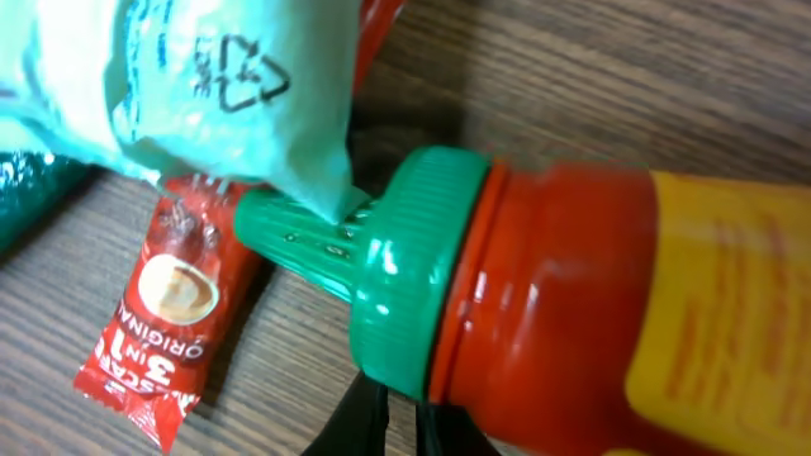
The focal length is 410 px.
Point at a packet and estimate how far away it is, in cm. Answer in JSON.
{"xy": [142, 374], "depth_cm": 10.2}
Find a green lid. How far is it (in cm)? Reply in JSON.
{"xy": [378, 259], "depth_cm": 6.2}
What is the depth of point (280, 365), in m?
0.11
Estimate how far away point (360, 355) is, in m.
0.07
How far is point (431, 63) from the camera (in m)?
0.08
